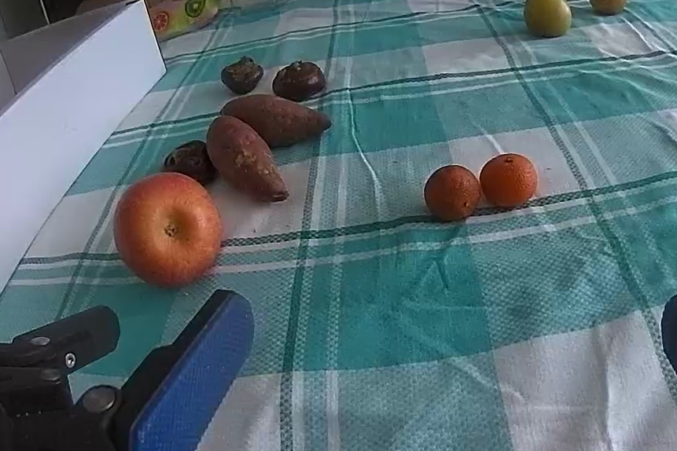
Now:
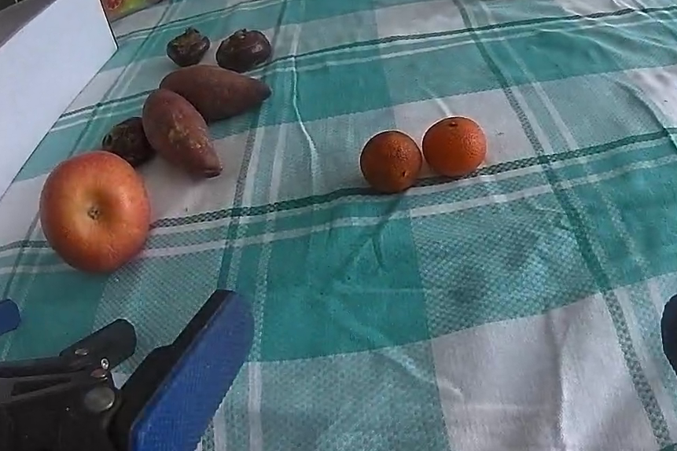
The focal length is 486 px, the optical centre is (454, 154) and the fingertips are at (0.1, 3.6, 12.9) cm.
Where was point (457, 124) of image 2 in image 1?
[512, 160]
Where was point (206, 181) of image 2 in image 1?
[273, 205]
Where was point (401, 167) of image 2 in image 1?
[463, 199]
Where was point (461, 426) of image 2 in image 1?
[521, 424]
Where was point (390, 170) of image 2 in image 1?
[453, 201]
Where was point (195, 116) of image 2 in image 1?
[260, 143]
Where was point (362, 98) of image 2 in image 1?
[418, 132]
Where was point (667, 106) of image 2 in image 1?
out of view
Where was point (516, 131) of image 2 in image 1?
[562, 167]
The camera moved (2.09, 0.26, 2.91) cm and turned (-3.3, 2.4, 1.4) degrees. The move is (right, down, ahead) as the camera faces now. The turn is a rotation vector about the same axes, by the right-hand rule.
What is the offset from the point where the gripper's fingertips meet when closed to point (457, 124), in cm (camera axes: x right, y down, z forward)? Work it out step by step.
Match in image 1: (512, 160)
Lens distortion: small
Without the rotation = (512, 160) rotated by (3.3, -2.4, -1.4) degrees = (491, 131)
Disparity in x = 491 - 457 = 34 px
Pixels from centre = 491 - 454 = 37 px
Depth = (focal length · move right - pixels from centre · move ahead) / disparity = (486 · 2.09 - 37 · 2.91) / 34 = (1015.74 - 107.67) / 34 = 908.07 / 34 = 26.7 cm
Right of the camera = (x - centre x) · depth / focal length = (457 - 454) · 26.7 / 486 = 0.2 cm
Down from the camera = (y - centre y) · depth / focal length = (124 - 154) · 26.7 / 486 = -1.6 cm
From the fingertips = (right, down, depth) - fingertips = (0.2, -1.6, 26.7) - (0.1, 3.6, 12.9) = (0.1, -5.2, 13.8) cm
Would closing now pinch that exact spot? no
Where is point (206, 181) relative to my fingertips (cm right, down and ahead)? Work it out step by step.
Match in image 1: (273, 205)
Lens distortion: too large to triangulate
Depth by eye ≈ 27.3 cm
Right of the camera ≈ -15.4 cm
Down from the camera ≈ 1.7 cm
From the fingertips = (right, down, depth) - fingertips = (-15.4, 1.7, 27.3) - (0.1, 3.6, 12.9) = (-15.5, -1.9, 14.4) cm
Would closing now pinch that exact spot? no
